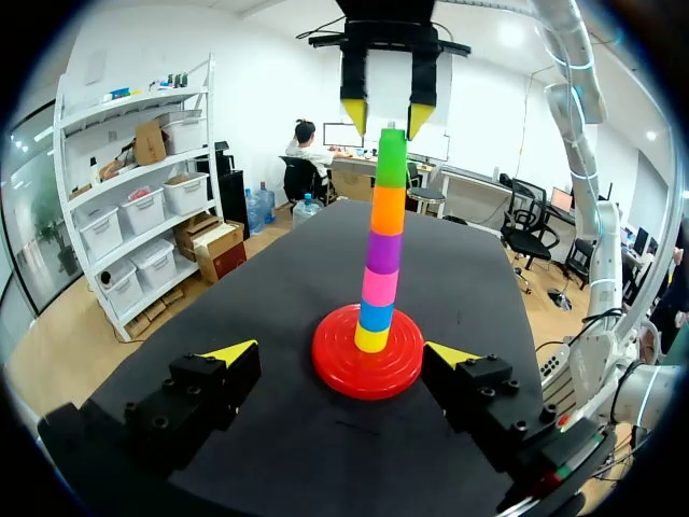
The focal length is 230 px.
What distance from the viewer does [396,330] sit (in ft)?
1.12

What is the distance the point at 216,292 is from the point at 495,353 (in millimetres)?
555

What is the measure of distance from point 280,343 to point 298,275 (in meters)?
0.19

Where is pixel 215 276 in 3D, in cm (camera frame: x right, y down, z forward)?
(-103.0, 10.3, 148.5)

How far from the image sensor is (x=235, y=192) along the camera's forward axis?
197.1 centimetres

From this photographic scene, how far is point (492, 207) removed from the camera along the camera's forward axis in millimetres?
2585

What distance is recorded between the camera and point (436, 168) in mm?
2360

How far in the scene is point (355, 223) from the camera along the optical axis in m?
0.77

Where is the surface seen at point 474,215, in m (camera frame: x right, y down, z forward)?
(1.675, -0.643, 2.763)

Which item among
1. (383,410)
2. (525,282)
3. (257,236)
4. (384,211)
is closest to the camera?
(384,211)

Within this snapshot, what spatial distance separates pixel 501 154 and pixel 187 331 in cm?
350.6

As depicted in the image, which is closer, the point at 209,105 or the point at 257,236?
the point at 209,105

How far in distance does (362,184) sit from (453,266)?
215.8 centimetres

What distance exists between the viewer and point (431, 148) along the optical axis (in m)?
2.38

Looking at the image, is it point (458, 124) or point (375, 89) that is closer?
point (458, 124)

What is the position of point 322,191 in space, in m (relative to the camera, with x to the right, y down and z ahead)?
(-0.348, -0.821, 2.505)

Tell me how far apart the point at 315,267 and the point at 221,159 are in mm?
2017

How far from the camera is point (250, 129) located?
2132 mm

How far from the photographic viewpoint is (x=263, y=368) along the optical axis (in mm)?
287

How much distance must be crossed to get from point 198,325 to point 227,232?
54.50 inches

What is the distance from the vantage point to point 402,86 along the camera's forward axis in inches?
102.64

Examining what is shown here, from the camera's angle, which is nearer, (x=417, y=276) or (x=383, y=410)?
(x=383, y=410)

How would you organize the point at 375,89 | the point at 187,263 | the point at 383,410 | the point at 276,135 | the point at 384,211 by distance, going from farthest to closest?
the point at 375,89 > the point at 276,135 > the point at 187,263 > the point at 383,410 > the point at 384,211
